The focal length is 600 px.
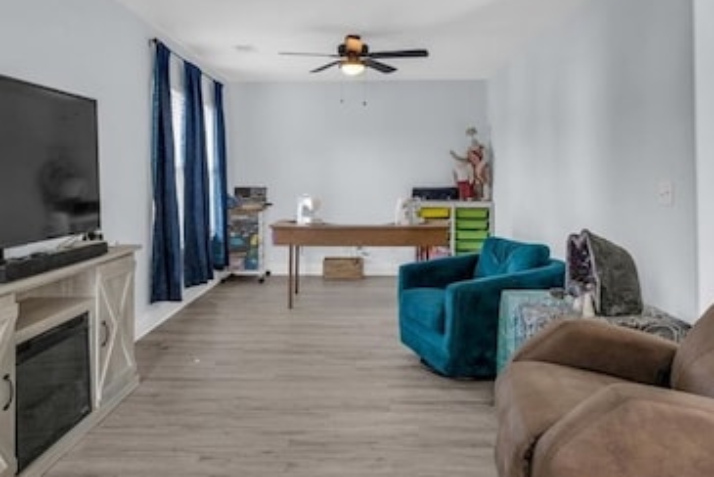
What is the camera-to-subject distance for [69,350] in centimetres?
270

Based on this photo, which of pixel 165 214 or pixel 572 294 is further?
pixel 165 214

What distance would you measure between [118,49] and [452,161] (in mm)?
4266

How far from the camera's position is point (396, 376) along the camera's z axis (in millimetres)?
3638

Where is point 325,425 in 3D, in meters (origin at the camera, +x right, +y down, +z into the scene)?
(-0.15, 0.86, 2.94)

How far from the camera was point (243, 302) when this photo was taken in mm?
5732

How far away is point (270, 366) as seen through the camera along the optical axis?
3.81 m

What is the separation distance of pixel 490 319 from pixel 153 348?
2257 millimetres

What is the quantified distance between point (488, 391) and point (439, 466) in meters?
0.97

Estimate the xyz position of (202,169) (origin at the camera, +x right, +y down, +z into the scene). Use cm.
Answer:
(-152, -69, 583)

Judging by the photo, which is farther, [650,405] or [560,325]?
[560,325]

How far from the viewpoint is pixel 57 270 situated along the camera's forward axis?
96.7 inches

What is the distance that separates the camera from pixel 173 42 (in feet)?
16.0

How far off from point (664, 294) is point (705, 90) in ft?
3.28

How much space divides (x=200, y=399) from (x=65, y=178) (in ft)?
4.36

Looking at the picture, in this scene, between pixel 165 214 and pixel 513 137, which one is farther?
pixel 513 137

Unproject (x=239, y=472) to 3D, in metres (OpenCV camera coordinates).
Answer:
(-0.47, 0.91, 2.49)

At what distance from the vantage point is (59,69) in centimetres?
316

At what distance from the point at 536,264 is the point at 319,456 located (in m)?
1.84

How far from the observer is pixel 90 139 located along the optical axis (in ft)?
10.0

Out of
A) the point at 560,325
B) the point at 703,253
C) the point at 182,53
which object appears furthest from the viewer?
the point at 182,53

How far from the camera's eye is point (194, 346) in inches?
166

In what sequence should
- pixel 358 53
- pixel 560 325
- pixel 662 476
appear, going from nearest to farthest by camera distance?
pixel 662 476 → pixel 560 325 → pixel 358 53
